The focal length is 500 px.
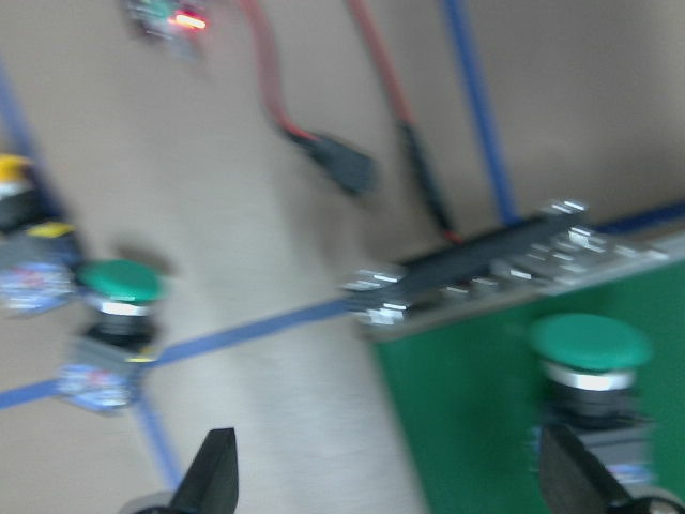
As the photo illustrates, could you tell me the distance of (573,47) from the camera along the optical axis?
0.859 ft

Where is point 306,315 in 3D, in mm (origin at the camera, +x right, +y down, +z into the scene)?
(-22, 33, 287)

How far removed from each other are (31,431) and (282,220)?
20.2 cm

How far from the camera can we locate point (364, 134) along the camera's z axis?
0.878 ft

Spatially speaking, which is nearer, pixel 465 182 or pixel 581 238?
pixel 581 238

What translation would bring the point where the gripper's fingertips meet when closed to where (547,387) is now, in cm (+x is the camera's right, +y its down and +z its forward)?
(7.8, 0.0, 6.2)

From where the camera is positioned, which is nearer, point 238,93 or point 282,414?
point 238,93

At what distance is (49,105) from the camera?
262 mm

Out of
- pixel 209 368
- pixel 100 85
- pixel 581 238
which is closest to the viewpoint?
pixel 581 238

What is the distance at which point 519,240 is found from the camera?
228 mm

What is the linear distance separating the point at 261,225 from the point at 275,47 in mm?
94

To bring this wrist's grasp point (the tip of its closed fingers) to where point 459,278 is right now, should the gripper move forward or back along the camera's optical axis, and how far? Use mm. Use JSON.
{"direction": "forward", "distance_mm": 63}

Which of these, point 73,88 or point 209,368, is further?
point 209,368

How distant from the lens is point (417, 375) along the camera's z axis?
21.9cm

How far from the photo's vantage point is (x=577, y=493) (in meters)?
0.120

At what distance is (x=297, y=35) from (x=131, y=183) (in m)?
0.119

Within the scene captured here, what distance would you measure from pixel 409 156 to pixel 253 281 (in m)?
0.111

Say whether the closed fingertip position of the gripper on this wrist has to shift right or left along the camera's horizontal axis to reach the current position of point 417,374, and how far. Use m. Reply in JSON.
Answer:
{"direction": "right", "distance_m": 0.020}

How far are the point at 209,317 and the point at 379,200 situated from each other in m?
0.119

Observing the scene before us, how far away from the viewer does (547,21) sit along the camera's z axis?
0.849ft

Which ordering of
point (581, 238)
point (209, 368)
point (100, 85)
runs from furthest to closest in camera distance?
point (209, 368) → point (100, 85) → point (581, 238)

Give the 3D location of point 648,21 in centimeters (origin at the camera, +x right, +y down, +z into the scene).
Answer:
(16.0, -12.5, 26.1)

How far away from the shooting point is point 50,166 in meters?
0.270

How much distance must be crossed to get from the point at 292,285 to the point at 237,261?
0.034 m

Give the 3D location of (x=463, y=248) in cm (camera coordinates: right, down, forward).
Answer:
(5.3, -0.4, 22.3)

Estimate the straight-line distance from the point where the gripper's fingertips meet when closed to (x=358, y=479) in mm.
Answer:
169

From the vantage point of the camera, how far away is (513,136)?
0.884 ft
